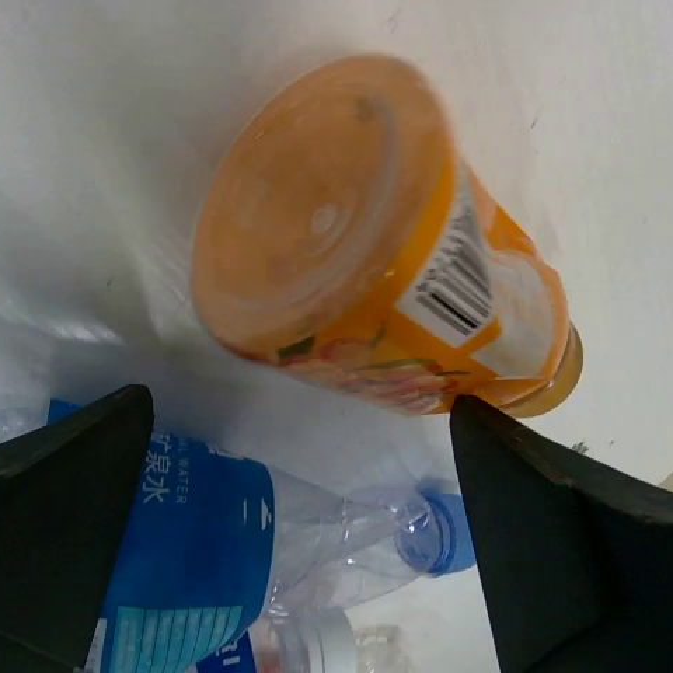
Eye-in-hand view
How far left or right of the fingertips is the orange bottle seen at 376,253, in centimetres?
1.5 centimeters right.
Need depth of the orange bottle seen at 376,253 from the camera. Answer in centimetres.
8.6 centimeters.
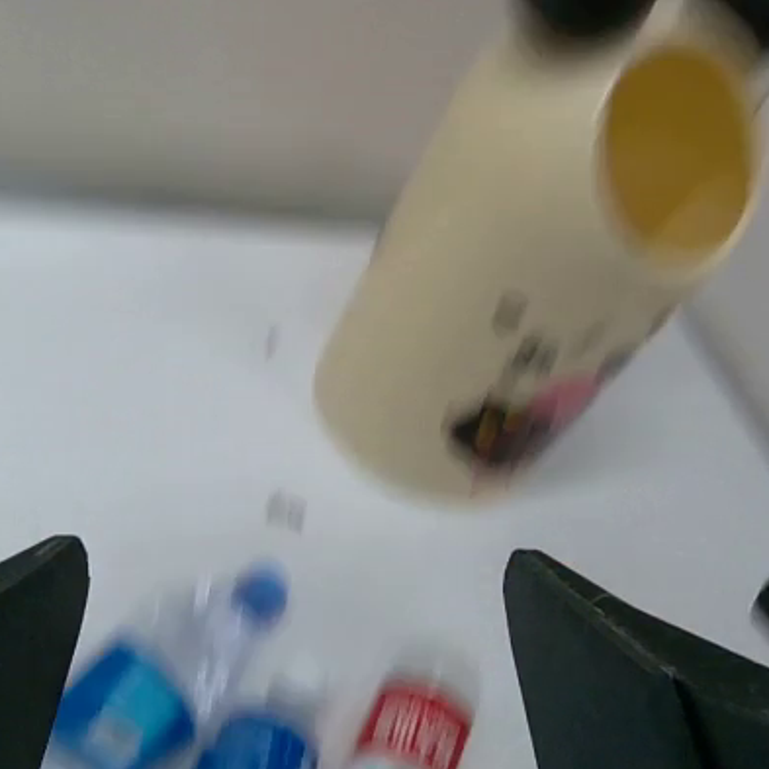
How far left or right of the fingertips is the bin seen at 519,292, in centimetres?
12.0 centimeters right.
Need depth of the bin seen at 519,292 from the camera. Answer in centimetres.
45.3 centimeters.
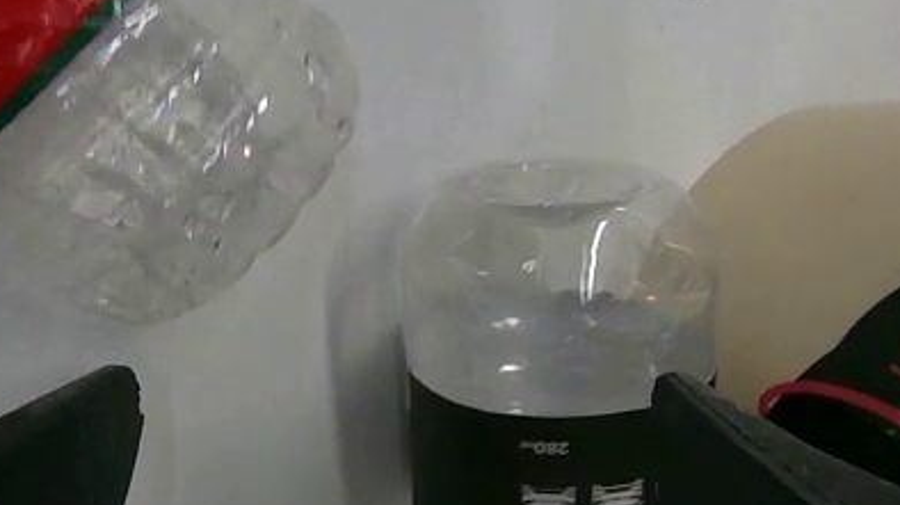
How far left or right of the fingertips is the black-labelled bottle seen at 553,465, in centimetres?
2.9 centimeters right.
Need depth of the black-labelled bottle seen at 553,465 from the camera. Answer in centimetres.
15.9 centimeters.
